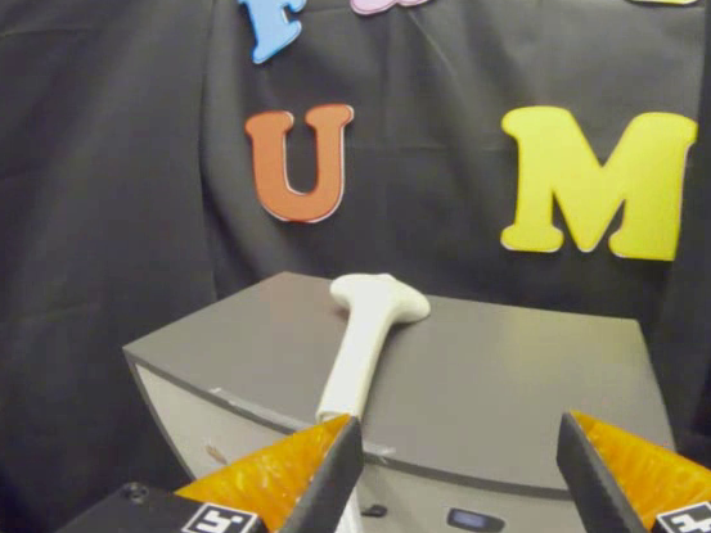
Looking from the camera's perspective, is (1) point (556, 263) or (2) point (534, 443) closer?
(2) point (534, 443)

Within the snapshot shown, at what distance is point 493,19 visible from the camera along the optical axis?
648mm

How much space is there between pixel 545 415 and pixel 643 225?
53.8cm

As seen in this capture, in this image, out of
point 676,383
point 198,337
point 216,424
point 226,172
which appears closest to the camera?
point 676,383

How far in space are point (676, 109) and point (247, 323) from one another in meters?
0.781

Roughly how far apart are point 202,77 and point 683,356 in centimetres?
120.2

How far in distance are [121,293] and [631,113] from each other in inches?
45.20

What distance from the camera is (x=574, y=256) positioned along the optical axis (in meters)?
0.704

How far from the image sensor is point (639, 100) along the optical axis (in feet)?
1.791

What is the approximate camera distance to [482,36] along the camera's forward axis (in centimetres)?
67.0

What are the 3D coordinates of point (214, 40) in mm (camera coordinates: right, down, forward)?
(-444, -685, 926)

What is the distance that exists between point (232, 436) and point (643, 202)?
2.429 ft

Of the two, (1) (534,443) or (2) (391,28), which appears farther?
(2) (391,28)

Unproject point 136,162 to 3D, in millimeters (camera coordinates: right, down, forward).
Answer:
(-542, -267, 855)

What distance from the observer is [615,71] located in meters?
0.558

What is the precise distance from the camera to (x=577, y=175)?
25.54 inches

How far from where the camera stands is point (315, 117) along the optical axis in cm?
88.7

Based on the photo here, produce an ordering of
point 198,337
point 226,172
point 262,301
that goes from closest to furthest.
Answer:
point 198,337, point 262,301, point 226,172

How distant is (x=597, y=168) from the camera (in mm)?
625

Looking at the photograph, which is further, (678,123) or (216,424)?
(678,123)

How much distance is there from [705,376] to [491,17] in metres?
0.797

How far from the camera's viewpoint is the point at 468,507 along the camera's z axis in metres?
0.241

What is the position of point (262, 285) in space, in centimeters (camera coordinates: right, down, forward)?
(-14.3, 3.3, 62.3)
